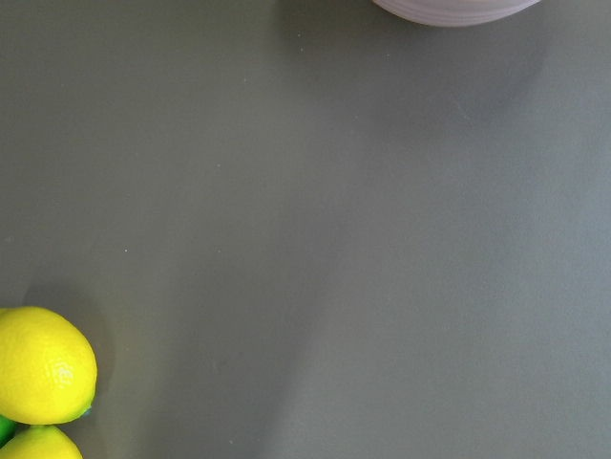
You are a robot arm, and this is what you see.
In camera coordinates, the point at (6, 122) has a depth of 347 mm.
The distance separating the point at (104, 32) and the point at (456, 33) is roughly 271 mm.
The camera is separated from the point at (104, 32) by 346 mm.
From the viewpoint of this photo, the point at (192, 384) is 325 mm away.
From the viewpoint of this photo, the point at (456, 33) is 327 mm away.
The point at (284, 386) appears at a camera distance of 321 mm.
